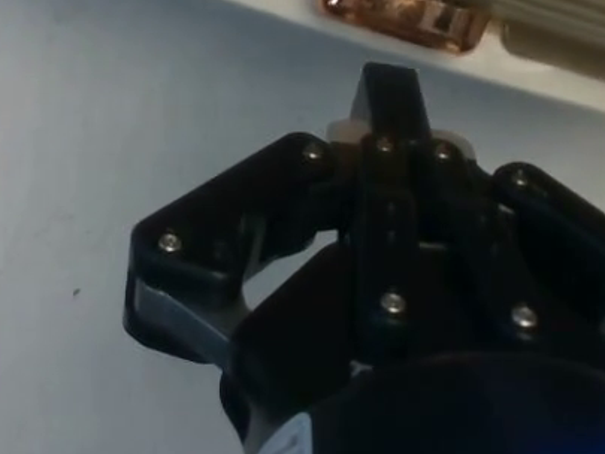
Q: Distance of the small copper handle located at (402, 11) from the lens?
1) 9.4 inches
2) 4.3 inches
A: 1)
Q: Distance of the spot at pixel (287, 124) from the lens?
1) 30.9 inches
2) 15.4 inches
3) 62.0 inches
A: 2)
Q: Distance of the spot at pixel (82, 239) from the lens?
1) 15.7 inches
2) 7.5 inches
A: 1)
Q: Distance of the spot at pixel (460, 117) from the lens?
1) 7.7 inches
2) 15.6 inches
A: 2)
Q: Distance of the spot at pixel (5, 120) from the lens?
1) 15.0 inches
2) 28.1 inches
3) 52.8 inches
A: 1)
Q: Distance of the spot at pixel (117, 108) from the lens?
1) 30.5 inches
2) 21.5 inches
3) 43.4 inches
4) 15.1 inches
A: 4)
